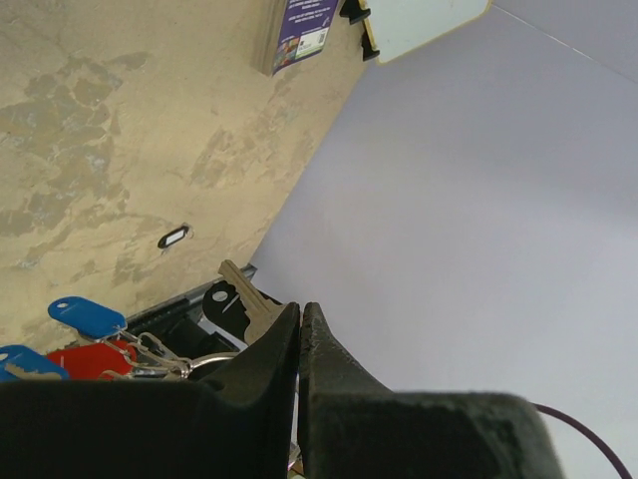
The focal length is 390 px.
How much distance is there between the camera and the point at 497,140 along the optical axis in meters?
0.760

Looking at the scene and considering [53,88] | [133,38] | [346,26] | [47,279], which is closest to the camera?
[53,88]

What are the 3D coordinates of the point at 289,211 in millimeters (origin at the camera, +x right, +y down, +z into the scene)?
(-79, -73, 892)

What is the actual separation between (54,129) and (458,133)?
69.9cm

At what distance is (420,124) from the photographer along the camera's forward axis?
793mm

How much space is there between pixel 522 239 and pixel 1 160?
80.5 centimetres

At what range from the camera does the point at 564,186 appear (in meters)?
0.741

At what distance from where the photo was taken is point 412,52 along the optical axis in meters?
0.776

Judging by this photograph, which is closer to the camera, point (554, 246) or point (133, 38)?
point (133, 38)

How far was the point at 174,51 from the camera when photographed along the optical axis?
320 mm

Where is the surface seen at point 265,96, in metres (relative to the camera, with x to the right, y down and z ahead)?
(-0.075, -0.188, 0.495)

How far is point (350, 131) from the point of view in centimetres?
83.1

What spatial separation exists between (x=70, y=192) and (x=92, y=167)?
0.027 metres

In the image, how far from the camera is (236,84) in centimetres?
42.4

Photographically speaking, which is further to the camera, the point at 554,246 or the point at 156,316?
the point at 554,246

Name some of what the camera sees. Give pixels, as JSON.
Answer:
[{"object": "key", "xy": [242, 295]}]

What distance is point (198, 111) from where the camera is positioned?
0.398m

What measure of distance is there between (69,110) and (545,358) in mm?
888
